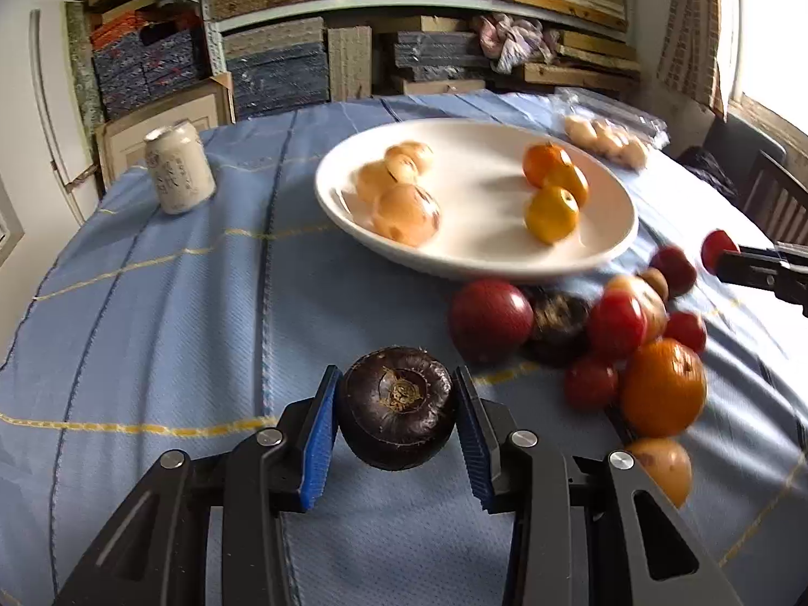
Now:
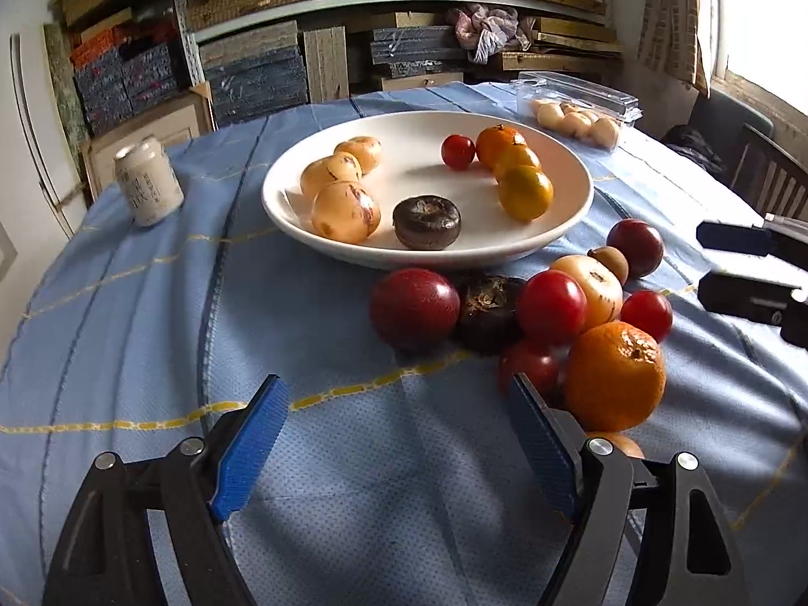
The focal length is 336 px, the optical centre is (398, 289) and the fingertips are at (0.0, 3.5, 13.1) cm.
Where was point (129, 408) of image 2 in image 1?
[161, 410]
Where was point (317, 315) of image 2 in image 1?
[380, 320]
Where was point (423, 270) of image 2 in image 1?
[501, 282]
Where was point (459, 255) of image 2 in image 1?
[529, 269]
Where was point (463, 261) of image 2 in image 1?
[532, 275]
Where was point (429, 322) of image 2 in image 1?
[506, 333]
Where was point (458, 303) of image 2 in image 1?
[532, 317]
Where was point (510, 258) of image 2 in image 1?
[571, 275]
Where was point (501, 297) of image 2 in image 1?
[566, 312]
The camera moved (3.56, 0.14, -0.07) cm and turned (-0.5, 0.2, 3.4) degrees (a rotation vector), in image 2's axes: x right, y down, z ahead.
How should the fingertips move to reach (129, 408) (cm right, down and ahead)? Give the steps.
In image 1: (161, 410)
Lens distortion: too large to triangulate
Estimated depth: about 14.0 cm
Right of the camera: about -15.7 cm
Down from the camera: about 7.0 cm
From the fingertips = (right, down, depth) - fingertips = (-15.7, 7.0, 14.0) - (0.0, 3.5, 13.1) = (-15.7, 3.5, 0.9) cm
Between the fingers? no
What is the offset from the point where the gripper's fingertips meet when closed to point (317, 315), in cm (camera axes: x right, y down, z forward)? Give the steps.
In image 1: (380, 320)
Lens distortion: small
Without the rotation = (380, 320) rotated by (0.5, -0.2, -3.4) degrees = (381, 318)
Disparity in x = 381 - 317 = 64 px
Pixels from centre = 381 - 398 = -17 px
Depth = (focal length * move right - pixels from centre * move ahead) / disparity = (336 * 3.56 - (-17) * (-0.07)) / 64 = (1196.16 - 1.19) / 64 = 1194.97 / 64 = 18.7 cm
Right of the camera: about -4.7 cm
Down from the camera: about 1.5 cm
From the fingertips = (right, down, depth) - fingertips = (-4.7, 1.5, 18.7) - (0.0, 3.5, 13.1) = (-4.7, -2.0, 5.6) cm
Between the fingers? no
